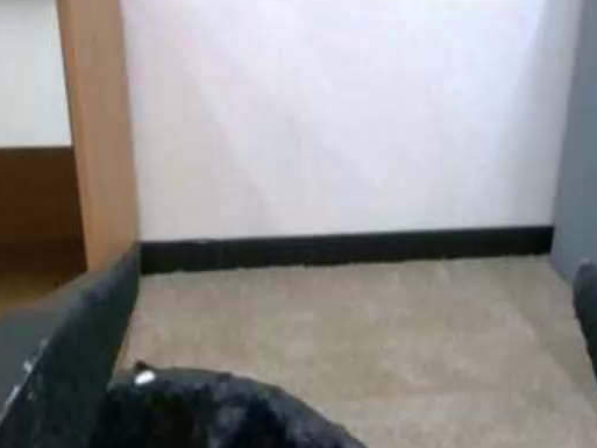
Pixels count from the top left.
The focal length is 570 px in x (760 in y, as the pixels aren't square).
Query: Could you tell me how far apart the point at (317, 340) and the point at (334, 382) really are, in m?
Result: Approximately 0.09 metres.
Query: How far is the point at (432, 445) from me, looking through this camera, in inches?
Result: I'd say 28 inches.
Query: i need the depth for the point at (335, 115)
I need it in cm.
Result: About 105 centimetres from the camera.
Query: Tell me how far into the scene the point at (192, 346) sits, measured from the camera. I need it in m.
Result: The point at (192, 346) sits about 0.89 metres away.
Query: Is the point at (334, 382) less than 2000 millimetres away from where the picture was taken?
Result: Yes
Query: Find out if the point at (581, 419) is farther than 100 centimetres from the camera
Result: No
